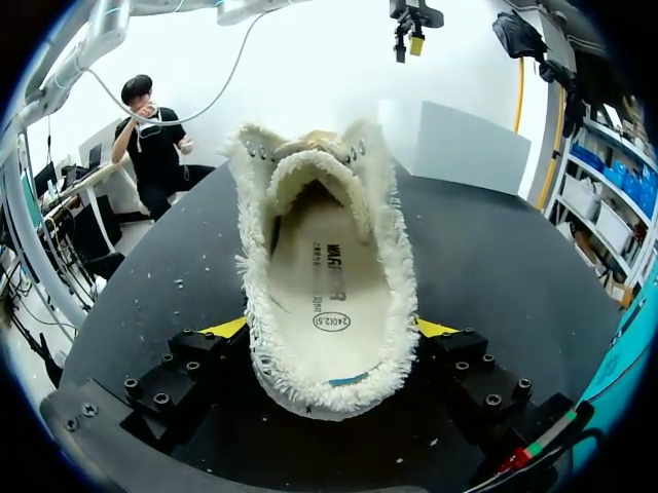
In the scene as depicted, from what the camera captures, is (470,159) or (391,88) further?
(391,88)

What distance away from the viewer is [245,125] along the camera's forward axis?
10.6 centimetres

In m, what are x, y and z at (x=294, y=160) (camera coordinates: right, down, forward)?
(-0.019, -0.043, 0.105)

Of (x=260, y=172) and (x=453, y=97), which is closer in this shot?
(x=260, y=172)

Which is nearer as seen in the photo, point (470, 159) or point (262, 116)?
point (470, 159)

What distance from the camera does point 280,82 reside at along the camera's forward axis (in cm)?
113.5

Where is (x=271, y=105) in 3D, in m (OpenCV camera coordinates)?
(-0.402, -0.949, 1.231)

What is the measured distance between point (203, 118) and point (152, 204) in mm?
832

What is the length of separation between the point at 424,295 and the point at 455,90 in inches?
67.66

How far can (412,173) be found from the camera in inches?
14.10

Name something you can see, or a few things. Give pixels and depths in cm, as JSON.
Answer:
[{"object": "cream insole", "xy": [323, 289], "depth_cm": 11.2}, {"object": "shoe", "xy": [381, 256], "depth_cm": 9.3}]

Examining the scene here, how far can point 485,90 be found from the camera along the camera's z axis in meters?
1.036

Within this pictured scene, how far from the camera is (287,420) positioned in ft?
0.244

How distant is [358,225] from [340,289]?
0.133ft

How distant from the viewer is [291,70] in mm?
1084

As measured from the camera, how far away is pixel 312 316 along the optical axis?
9.9cm

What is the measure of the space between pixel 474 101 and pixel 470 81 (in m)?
0.164

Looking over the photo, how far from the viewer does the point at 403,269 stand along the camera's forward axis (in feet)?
0.288
